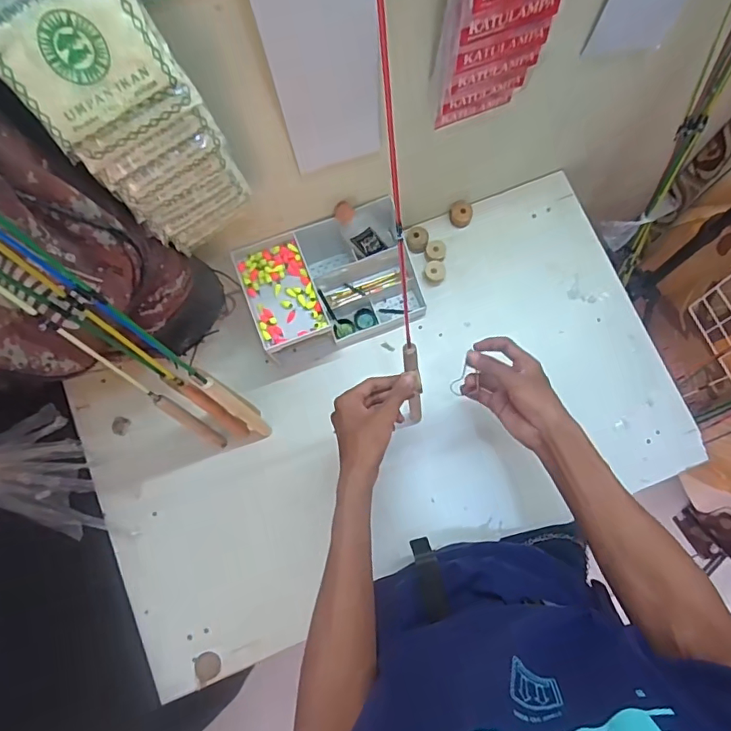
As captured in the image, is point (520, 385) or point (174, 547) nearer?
point (520, 385)

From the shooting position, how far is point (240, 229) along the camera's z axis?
664 mm

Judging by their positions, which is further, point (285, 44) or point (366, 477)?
point (285, 44)

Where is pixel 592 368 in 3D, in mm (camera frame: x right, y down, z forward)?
(336, 5, 722)

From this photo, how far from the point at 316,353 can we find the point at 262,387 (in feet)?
0.344

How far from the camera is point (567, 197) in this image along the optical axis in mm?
785

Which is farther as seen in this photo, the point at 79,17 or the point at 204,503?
the point at 204,503

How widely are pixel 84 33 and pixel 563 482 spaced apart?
52.3cm

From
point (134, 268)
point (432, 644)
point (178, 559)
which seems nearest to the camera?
point (432, 644)

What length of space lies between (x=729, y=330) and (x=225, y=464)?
0.919 metres

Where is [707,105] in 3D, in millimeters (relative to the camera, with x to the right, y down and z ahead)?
(418, -315, 606)

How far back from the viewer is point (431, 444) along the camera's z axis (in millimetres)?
706

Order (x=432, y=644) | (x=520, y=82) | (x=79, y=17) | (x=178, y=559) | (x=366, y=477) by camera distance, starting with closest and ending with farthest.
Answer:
(x=79, y=17), (x=432, y=644), (x=366, y=477), (x=520, y=82), (x=178, y=559)

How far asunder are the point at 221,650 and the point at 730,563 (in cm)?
110.3

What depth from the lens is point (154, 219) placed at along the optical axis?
48.1 centimetres

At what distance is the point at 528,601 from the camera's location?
0.430 m

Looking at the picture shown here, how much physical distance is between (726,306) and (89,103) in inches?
39.13

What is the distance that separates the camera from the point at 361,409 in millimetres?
544

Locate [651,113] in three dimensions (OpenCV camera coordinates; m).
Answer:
(0.457, -0.400, 0.799)

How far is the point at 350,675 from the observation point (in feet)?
1.302

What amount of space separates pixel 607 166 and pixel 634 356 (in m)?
0.398

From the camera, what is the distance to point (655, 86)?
0.766 m

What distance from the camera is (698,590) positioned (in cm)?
38.2
